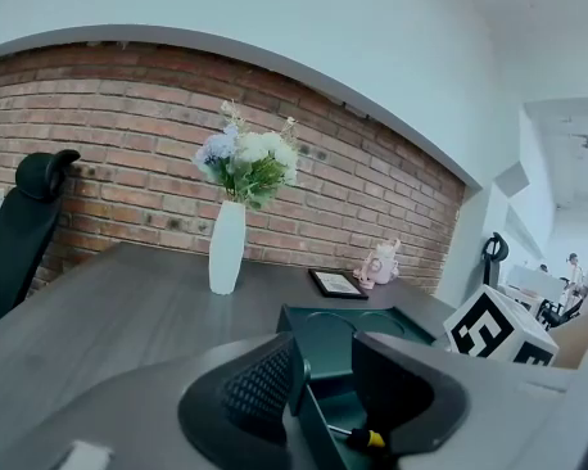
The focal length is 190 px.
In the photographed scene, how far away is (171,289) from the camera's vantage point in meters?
0.400

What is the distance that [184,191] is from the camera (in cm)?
61.0

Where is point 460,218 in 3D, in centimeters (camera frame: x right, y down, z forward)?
(109.9, -12.1, 101.7)

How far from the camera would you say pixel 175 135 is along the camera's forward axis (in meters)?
0.564

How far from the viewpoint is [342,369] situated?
0.625 ft

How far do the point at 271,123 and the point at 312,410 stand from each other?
2.461 feet

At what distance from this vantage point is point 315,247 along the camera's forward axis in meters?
0.777

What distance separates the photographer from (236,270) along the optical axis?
0.452 m

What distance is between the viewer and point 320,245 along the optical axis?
0.782 metres

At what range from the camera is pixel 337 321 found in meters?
0.295

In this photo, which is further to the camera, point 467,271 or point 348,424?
point 467,271

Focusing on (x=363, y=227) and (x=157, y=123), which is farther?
(x=363, y=227)

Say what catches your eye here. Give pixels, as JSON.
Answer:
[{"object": "red brick wall", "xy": [103, 136]}, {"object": "black office chair", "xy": [14, 239]}]

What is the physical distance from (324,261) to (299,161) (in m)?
0.412

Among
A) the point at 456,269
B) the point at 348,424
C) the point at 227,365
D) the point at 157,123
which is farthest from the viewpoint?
the point at 456,269

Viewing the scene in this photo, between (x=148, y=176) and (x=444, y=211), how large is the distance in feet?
4.792

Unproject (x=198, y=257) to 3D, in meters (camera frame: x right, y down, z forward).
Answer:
(-0.321, 0.073, 0.627)

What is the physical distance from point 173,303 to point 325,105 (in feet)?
2.599
